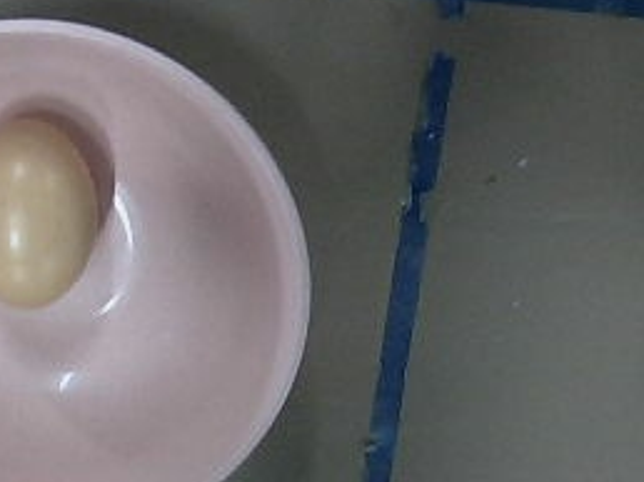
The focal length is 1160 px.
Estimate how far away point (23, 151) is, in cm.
34.2
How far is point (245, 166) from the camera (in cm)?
31.5
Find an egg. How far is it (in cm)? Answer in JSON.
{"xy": [28, 198], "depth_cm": 34.0}
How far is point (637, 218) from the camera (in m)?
0.387
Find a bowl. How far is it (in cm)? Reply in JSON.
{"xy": [66, 423], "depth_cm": 37.2}
